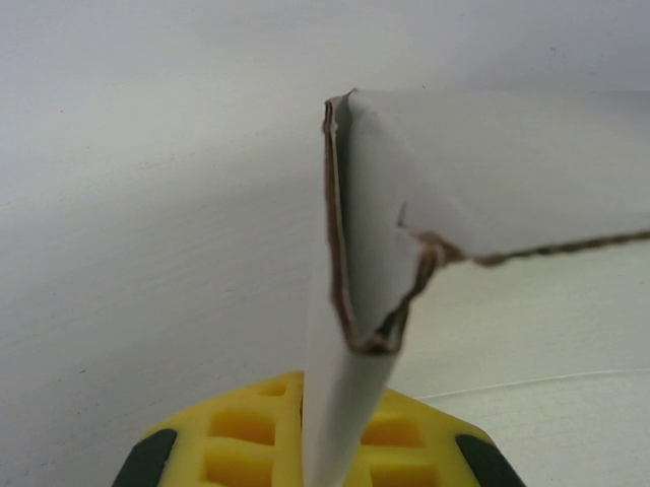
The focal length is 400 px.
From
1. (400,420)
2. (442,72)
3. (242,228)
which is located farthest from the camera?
(442,72)

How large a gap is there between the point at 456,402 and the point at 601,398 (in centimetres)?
5.3

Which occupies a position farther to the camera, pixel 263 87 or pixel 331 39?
pixel 331 39

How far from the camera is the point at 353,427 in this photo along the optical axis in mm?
67

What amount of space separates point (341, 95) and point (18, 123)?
0.161 metres

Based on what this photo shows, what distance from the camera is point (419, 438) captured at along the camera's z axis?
0.214 feet

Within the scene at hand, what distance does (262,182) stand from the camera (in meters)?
0.180

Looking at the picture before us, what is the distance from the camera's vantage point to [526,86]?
9.50 inches

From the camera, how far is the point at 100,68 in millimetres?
217

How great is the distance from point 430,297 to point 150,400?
105mm

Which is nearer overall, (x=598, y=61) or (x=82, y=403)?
(x=82, y=403)

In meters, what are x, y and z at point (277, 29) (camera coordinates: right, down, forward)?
(-0.028, -0.137, 0.254)

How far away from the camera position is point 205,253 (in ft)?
0.516

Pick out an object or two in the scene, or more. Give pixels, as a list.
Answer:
- paper box (371,233)

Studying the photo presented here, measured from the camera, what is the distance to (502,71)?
9.80 inches

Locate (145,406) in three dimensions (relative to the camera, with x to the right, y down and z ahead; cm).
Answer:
(-5.5, 5.1, 12.5)

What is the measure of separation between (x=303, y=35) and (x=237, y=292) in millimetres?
185

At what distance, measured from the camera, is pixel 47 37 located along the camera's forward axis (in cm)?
23.0
